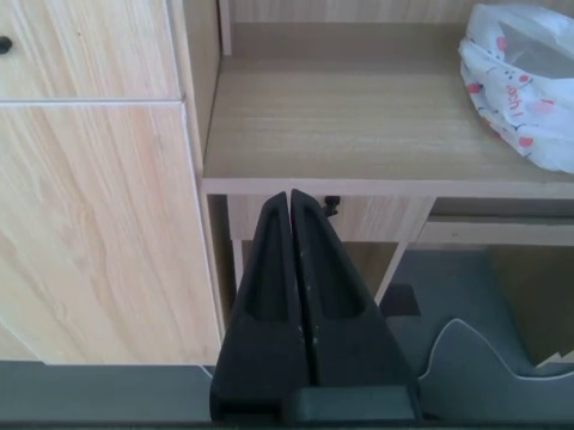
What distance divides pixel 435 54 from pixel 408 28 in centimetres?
9.8

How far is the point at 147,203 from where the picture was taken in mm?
490

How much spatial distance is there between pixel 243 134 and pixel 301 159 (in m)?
0.091

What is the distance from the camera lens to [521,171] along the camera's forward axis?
51.4 cm

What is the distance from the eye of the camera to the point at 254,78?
616 millimetres

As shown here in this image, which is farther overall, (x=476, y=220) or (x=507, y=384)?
(x=507, y=384)

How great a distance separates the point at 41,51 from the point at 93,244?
28.4 cm

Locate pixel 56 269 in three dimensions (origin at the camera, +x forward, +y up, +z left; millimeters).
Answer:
(580, -87, 365)

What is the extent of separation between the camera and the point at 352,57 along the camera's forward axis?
2.208 feet

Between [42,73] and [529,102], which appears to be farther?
[529,102]

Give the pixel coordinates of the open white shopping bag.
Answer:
(549, 79)

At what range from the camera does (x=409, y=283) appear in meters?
1.133

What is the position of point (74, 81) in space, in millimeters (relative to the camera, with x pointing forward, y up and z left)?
(364, 131, 208)

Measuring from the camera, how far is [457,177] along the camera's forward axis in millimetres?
502

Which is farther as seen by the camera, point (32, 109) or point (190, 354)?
point (190, 354)

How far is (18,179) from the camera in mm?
445

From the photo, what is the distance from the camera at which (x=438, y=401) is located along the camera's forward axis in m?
0.942

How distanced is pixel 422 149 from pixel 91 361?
813 mm
